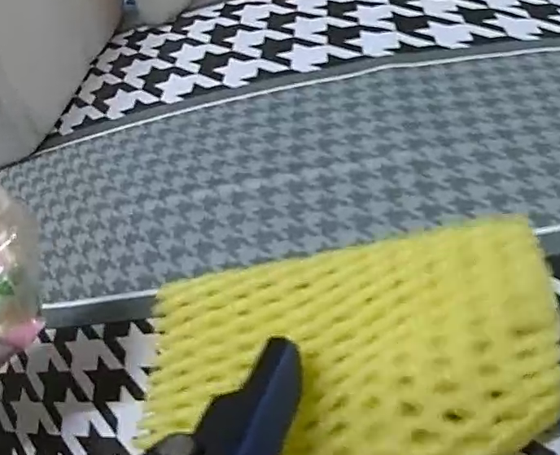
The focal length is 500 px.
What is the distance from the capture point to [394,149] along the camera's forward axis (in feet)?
0.580

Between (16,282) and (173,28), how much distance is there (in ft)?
0.787

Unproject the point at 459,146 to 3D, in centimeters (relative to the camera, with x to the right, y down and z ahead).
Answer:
(6.4, -2.9, 16.9)

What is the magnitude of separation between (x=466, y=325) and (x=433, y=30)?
17.1 centimetres

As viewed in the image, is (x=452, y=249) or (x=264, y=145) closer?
(x=452, y=249)

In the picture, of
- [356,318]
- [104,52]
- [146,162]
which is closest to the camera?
[356,318]

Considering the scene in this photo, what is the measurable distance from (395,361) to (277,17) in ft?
0.752

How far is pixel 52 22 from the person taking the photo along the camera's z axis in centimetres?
26.7

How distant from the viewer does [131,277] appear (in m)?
0.177

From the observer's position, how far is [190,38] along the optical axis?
293 millimetres

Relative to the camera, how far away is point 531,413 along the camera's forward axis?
0.320 ft

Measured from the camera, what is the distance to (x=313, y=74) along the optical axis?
0.227 m

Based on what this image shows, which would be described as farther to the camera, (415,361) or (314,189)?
(314,189)

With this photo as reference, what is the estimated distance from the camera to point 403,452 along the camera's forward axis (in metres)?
0.104

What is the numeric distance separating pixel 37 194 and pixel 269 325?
0.165m

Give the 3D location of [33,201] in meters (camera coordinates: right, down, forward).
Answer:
(-0.128, -0.012, 0.232)

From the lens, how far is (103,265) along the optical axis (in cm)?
18.6

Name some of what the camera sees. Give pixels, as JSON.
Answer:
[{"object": "grey band", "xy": [391, 122]}, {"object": "yellow foam mesh sleeve", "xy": [367, 325]}]
